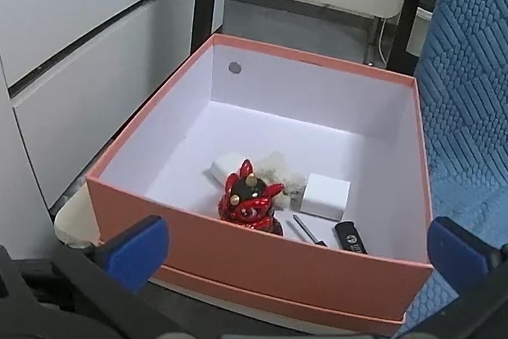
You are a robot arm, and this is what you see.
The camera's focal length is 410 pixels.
Q1. If a pointer landed on the white cube charger at 325,197 when it was meant for the red figurine at 245,205, which direction would correct it, left or right?
A1. Left

Q2. In pixel coordinates, is x of the white cube charger at 325,197 minus x of the red figurine at 245,205 positive or negative?
A2. Positive

Q3. If the pink box at 340,120 is the target, which direction of camera turn would correct the aim, left or right?
A3. Right

